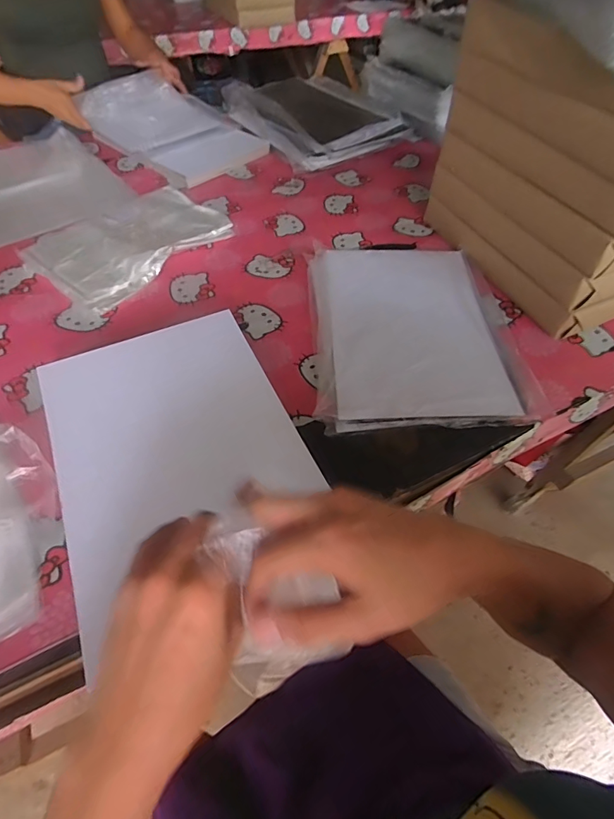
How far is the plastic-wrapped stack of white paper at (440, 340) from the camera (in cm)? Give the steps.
Opposite edges: (316, 400), (544, 400)
Physical size ≈ 36.2 cm
Size in pixels = 544 - 316 = 228 px
Focal length ≈ 450 px
Depth = focal length · physical size / size in pixels = 450 · 36.2 / 228 = 71.4 cm
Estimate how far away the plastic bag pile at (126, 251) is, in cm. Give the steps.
Opposite edges: (21, 255), (233, 231)
Physical size ≈ 39.8 cm
Size in pixels = √((233 - 21)² + (255 - 231)²) = 213 px
Depth = focal length · physical size / size in pixels = 450 · 39.8 / 213 = 84.1 cm
